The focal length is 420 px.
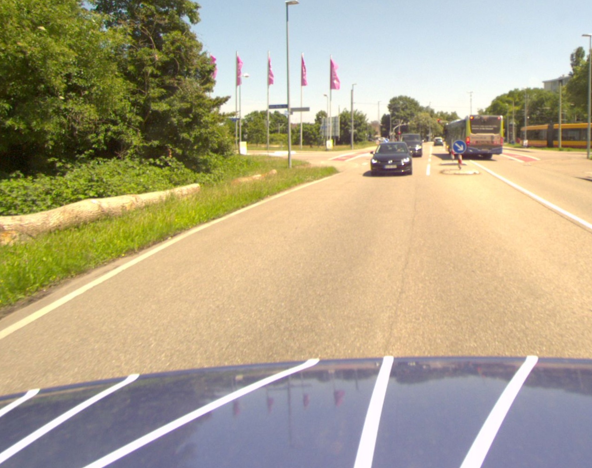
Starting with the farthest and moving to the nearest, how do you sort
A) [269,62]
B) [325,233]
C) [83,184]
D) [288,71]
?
[269,62] > [288,71] > [83,184] > [325,233]

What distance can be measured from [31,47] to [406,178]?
1230 centimetres

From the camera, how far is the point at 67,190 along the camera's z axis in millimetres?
11186

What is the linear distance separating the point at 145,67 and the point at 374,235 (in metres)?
14.0

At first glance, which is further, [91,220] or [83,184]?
[83,184]

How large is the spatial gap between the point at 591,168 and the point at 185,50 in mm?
19664

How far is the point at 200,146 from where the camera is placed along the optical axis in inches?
702

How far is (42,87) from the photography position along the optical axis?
42.7 ft

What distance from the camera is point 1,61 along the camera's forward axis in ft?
31.3

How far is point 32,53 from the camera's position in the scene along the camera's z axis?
33.7 feet

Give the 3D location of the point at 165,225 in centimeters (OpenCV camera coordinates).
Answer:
(-228, -23, 876)

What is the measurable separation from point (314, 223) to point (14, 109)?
296 inches

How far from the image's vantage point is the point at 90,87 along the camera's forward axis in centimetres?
1275

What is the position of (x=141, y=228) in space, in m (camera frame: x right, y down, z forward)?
(-2.51, -0.18, 8.17)

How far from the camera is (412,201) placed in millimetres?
10974

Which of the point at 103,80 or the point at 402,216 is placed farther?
the point at 103,80

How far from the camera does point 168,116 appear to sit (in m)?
16.9

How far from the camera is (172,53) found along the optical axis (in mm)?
16495

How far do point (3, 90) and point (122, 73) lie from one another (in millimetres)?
6796

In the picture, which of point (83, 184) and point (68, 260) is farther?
point (83, 184)

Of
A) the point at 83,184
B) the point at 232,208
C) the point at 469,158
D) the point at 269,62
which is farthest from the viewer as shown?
the point at 269,62

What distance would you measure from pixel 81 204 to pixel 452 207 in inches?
323

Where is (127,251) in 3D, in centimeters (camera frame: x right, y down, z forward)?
(-235, 17, 713)
